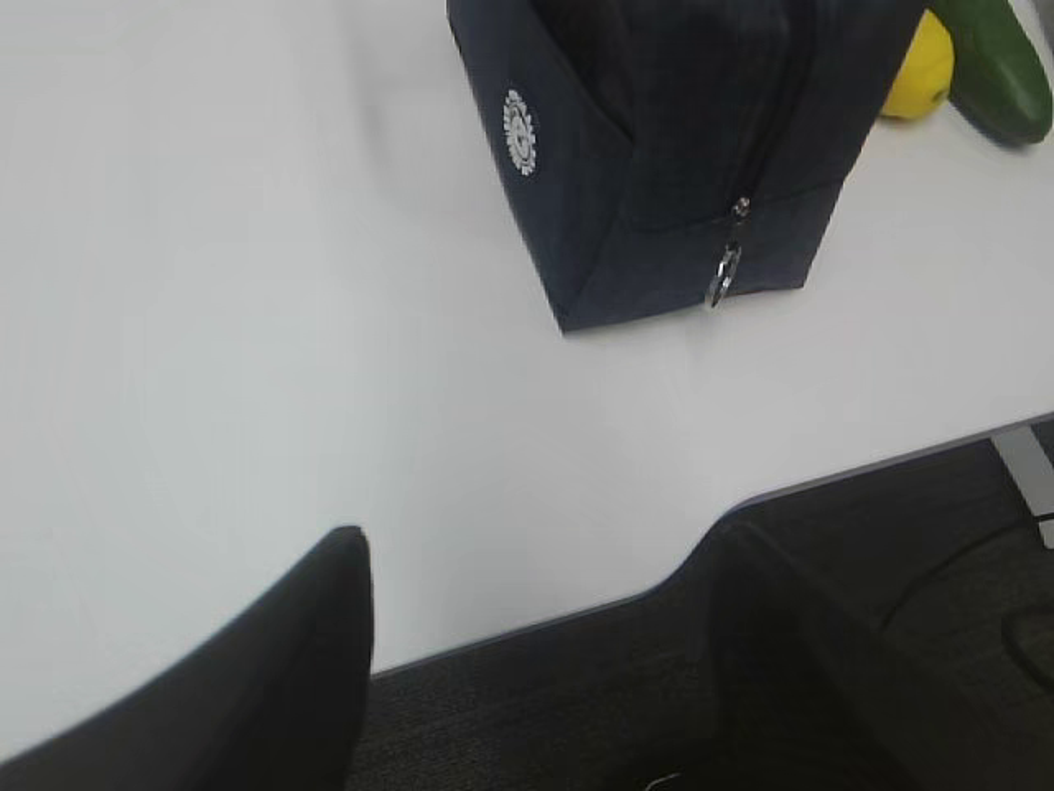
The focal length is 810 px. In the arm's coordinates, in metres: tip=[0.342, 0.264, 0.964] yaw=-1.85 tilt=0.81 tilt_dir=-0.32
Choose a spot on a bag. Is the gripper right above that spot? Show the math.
Bag: at (659, 149)
Spot straight below the gripper: (487, 731)
Offset right in the picture ≈ 0.041 m
Offset up in the picture ≈ 0.147 m
Picture right, in the arm's axes = (cos(yaw), sin(yaw)) = (cos(-1.85), sin(-1.85)) = (-0.276, -0.961)
Picture up, in the arm's axes = (-sin(yaw), cos(yaw)) = (0.961, -0.276)
Move = offset right · picture right + offset up · picture up = 0.041 · (-0.276, -0.961) + 0.147 · (0.961, -0.276) = (0.130, -0.080) m
Target = tip + move = (0.342, 0.264) + (0.130, -0.080) = (0.472, 0.184) m
Distance to move = √(0.130² + (-0.080)²) = 0.153 m
Lined up (within 0.02 m)? 0.153 ≥ 0.02, so no
